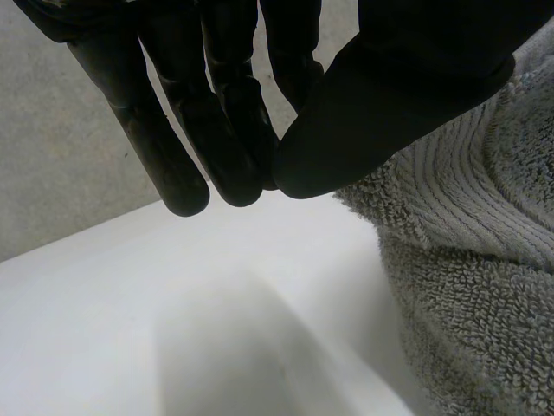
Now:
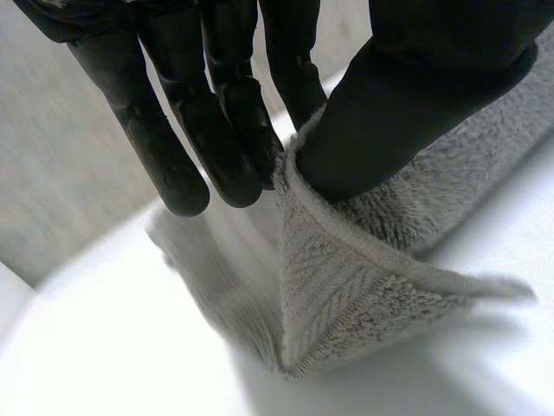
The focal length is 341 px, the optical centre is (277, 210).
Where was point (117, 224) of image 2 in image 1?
[52, 238]
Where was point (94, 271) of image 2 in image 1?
[6, 291]
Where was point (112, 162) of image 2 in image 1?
[64, 176]
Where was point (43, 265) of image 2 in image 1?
out of view
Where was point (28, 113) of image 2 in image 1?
out of view
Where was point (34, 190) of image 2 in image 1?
out of view
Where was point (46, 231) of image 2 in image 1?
out of view
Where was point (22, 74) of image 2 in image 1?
out of view
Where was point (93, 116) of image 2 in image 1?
[56, 127]
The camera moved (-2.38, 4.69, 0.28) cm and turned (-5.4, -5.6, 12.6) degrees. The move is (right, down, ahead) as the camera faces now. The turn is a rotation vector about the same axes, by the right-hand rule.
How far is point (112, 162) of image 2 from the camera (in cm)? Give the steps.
Match in image 1: (64, 176)
Lens distortion: small
Corrected for the turn = (64, 176) rotated by (5.4, 5.6, -12.6) degrees = (101, 188)
Shift in y = 188 − 162 = 26 px
Pixels from centre = 188 − 210 = -22 px
Depth = (focal length × move down − pixels from centre × move ahead) / shift = (341 × 4.69 − (-22) × 0.28) / 26 = (1599.29 − (-6.16)) / 26 = 1605.45 / 26 = 61.7 cm
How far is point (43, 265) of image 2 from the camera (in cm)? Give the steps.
Match in image 1: out of view, so can't triangulate
Estimated depth ≈ 61.4 cm
